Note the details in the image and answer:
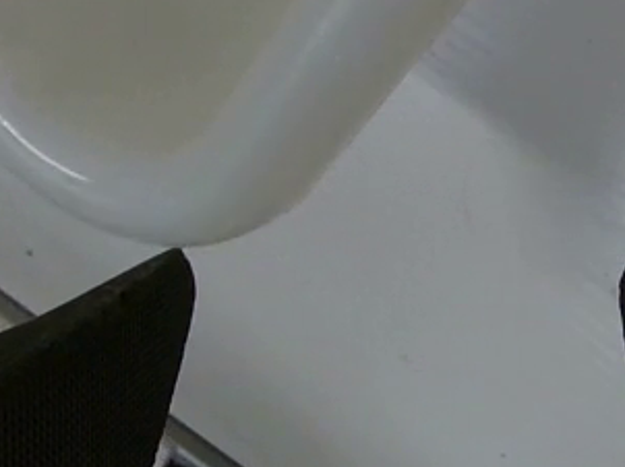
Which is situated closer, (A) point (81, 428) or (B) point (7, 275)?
(A) point (81, 428)

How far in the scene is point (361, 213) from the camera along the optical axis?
11.30 inches

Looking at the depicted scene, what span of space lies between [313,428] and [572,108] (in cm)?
19.4

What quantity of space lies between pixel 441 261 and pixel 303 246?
5.6 centimetres

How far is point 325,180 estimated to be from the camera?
28.7 centimetres

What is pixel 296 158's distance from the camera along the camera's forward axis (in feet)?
0.405

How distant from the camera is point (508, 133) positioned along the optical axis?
0.243m

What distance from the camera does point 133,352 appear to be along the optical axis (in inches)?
5.00

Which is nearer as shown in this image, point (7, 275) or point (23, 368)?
point (23, 368)

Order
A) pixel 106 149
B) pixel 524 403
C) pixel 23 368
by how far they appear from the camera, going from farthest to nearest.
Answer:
pixel 524 403 → pixel 106 149 → pixel 23 368

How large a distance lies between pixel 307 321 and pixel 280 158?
0.210 meters

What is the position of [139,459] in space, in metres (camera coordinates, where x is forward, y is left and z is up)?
(0.131, 0.026, -0.034)

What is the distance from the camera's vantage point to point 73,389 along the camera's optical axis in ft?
0.354

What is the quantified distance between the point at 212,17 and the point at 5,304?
288 mm

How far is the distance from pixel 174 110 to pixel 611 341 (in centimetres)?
18.1

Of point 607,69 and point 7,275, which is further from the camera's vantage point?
point 7,275

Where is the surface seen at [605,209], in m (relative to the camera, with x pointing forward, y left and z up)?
(0.239, -0.089, 0.007)

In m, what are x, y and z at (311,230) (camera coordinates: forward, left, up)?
(0.302, 0.000, 0.001)

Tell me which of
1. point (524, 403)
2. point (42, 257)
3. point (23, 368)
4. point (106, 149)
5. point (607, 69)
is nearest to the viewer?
point (23, 368)

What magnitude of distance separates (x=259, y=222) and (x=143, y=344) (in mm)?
26

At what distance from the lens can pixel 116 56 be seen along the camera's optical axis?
0.157 m

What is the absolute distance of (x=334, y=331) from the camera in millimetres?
324

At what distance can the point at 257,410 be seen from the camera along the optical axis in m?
0.373
